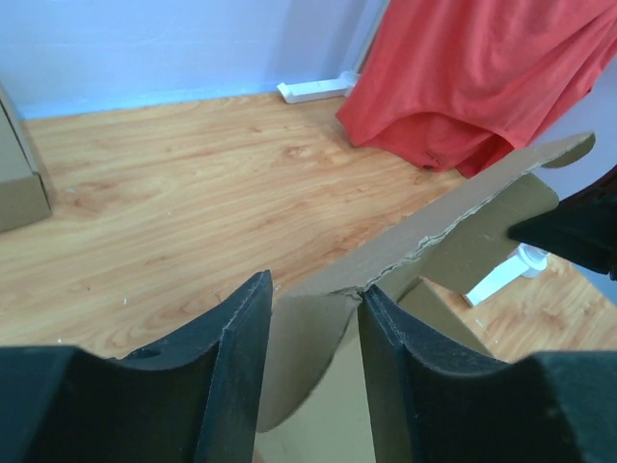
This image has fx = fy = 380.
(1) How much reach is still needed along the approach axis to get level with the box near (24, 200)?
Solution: about 179mm
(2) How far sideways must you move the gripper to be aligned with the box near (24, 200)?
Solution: 295mm to the left
